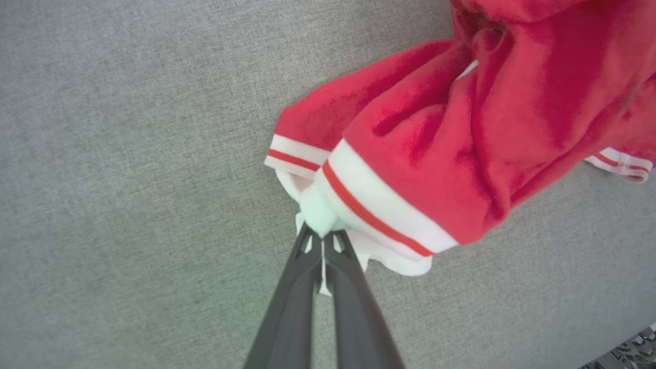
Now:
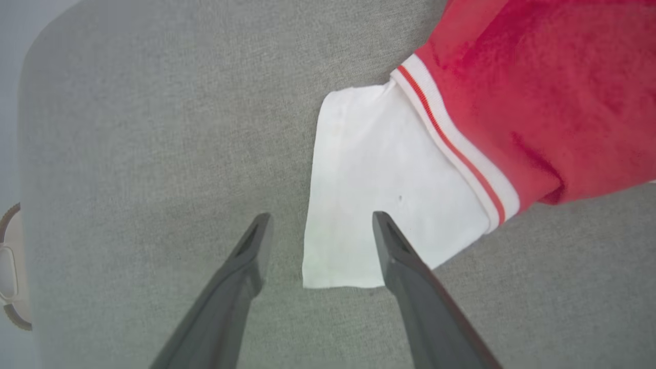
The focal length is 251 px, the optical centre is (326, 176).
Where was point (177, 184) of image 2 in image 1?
out of view
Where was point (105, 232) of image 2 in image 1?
out of view
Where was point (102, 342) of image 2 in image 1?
out of view
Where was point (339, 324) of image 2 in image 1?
[158, 340]
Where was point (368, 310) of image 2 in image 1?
[193, 320]
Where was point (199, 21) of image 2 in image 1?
out of view
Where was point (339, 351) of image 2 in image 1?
out of view
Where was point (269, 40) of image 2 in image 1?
out of view
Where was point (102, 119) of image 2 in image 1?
out of view
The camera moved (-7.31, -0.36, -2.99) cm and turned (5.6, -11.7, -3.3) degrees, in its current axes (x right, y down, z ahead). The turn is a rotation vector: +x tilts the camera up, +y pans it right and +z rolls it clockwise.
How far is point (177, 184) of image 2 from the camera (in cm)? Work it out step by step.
Match in image 1: out of view, so can't triangulate
Depth ≈ 17.9 cm
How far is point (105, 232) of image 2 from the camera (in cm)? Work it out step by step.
Match in image 1: out of view, so can't triangulate
Depth ≈ 18.4 cm
